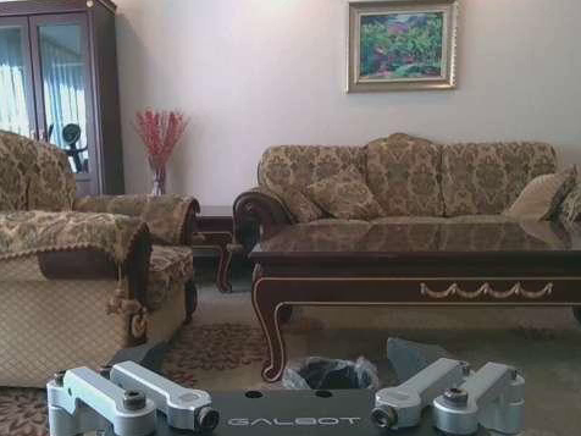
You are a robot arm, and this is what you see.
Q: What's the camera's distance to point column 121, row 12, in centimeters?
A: 380.2 cm
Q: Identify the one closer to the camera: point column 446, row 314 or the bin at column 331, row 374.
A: the bin at column 331, row 374
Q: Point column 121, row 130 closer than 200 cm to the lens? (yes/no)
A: no
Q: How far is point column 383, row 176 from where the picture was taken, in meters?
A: 3.561 m
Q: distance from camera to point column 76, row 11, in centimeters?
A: 337.5 cm
